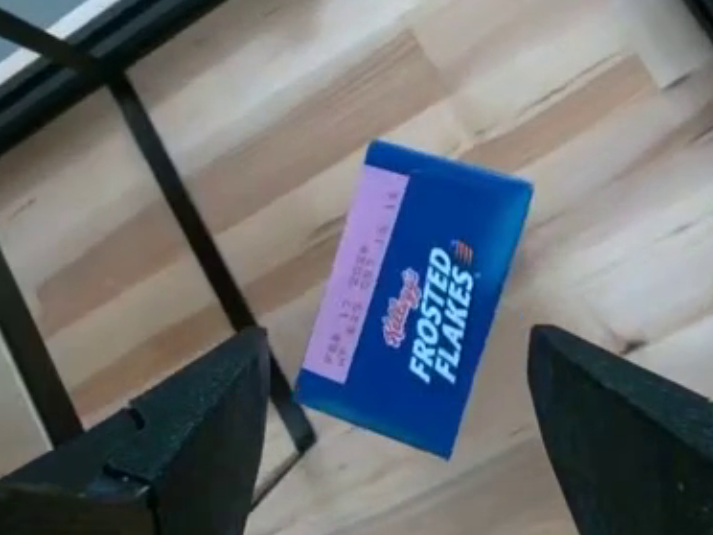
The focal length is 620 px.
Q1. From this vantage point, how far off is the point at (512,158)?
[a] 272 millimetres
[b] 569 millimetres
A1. a

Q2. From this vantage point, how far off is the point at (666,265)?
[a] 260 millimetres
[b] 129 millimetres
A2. a

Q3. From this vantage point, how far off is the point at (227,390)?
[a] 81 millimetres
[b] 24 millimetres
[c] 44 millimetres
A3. a

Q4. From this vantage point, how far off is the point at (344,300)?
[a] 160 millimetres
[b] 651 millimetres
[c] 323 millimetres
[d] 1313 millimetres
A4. a

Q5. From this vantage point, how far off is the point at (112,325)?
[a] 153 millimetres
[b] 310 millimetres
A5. b

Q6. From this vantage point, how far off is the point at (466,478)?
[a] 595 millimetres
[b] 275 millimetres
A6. b

